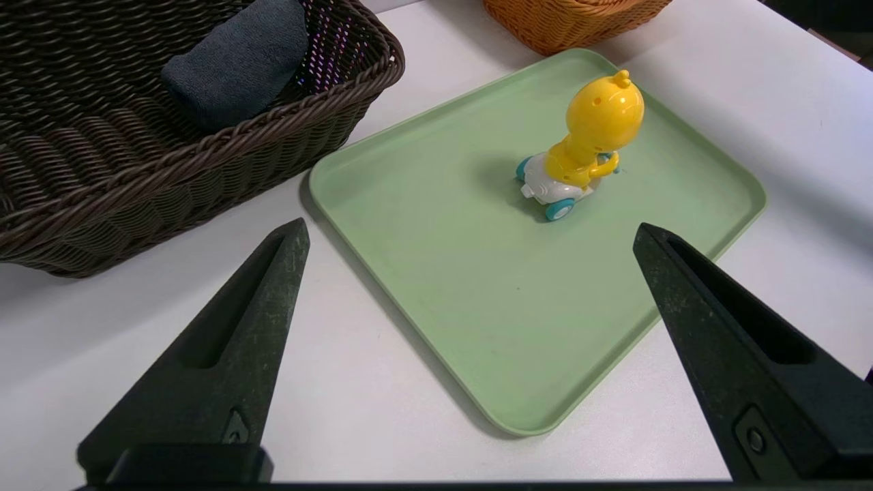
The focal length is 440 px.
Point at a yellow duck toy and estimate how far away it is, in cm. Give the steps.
Pixel: (559, 172)
Opposite edges: (539, 202), (634, 84)
Span in the image = √((634 − 539)² + (202 − 84)²) = 151 px
Actual span ≈ 11.0 cm
Depth = focal length × actual span / span in the image = 440 × 11.0 / 151 = 32.1 cm
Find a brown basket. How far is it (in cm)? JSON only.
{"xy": [116, 178], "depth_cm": 22.1}
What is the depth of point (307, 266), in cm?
32.6
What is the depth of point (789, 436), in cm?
6.9
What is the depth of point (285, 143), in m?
0.30
